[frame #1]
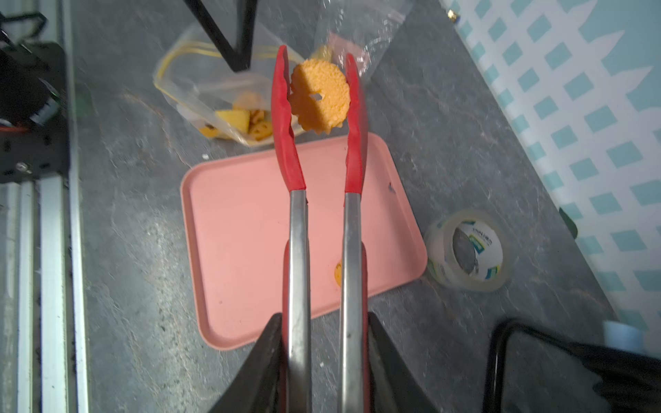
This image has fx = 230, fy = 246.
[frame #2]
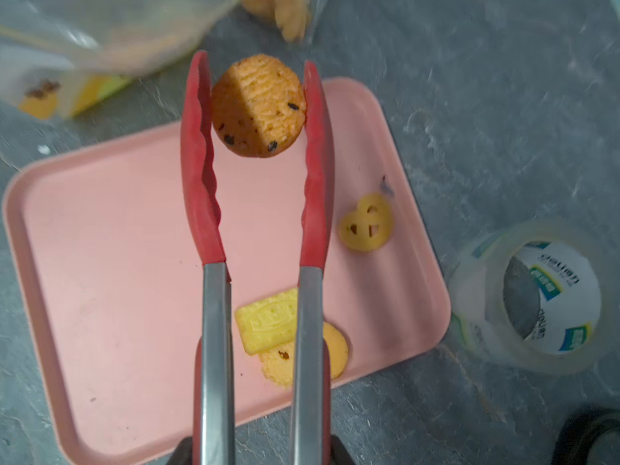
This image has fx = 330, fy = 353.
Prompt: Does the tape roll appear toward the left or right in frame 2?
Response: right

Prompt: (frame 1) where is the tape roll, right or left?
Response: right

